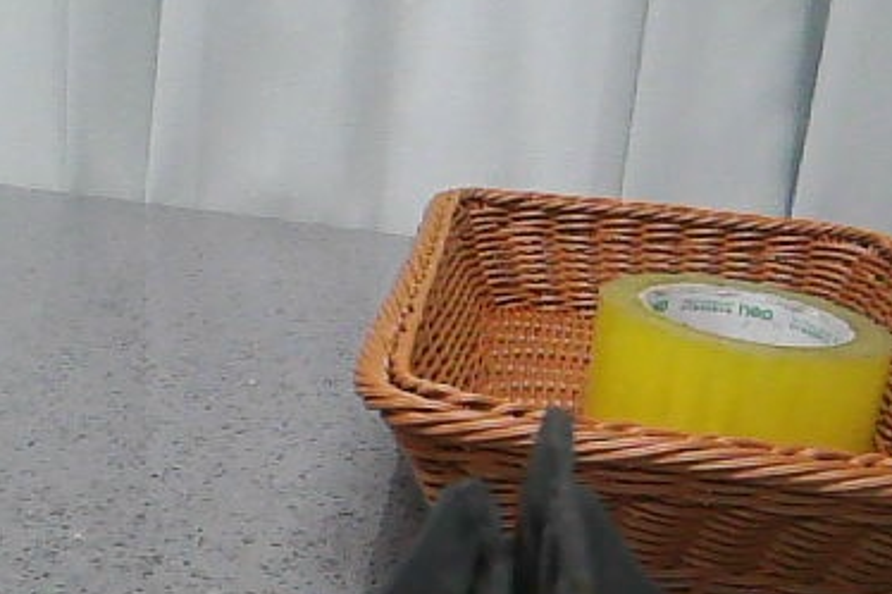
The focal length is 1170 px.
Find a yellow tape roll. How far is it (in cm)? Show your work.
Pixel: (695, 354)
Edges: (595, 338), (885, 383)
Apparent size = √((885 - 595)² + (383 - 338)²) = 293 px
Physical size ≈ 10.4 cm
Distance from the camera = focal length × physical size / apparent size = 1170 × 10.4 / 293 = 41.5 cm
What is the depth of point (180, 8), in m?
0.749
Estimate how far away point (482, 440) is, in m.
0.294
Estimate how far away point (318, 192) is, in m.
0.788
